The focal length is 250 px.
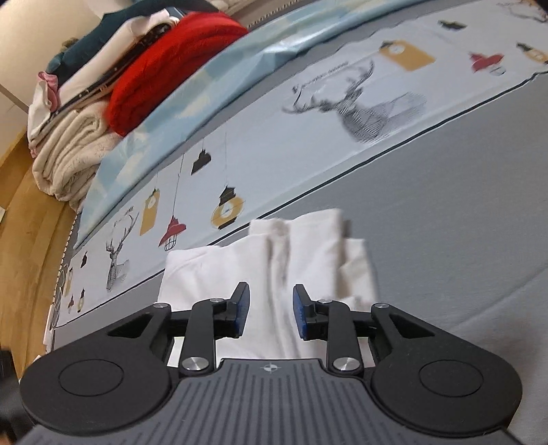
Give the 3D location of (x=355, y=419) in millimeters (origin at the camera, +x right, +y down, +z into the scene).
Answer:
(17, 38, 39)

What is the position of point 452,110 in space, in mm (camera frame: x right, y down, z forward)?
(225, -149, 236)

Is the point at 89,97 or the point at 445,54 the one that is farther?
the point at 89,97

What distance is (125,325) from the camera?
7.2 centimetres

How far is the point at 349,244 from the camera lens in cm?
24.1

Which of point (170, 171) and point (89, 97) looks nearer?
point (170, 171)

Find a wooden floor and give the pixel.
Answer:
[27,240]

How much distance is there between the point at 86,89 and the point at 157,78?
36.8 cm

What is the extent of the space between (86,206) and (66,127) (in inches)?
14.57

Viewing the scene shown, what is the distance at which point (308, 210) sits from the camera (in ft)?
0.97

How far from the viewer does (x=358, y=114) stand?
1.063ft

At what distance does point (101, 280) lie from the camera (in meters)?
0.57

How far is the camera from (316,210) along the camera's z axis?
289mm

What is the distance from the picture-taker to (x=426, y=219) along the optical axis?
0.690ft

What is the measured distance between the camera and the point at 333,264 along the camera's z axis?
0.22m

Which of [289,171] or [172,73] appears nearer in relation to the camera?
[289,171]

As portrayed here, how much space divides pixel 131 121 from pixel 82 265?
55.2 cm

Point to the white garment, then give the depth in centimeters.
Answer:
(274, 267), 22.4 centimeters

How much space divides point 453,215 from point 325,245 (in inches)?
5.05

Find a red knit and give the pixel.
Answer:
[164,68]
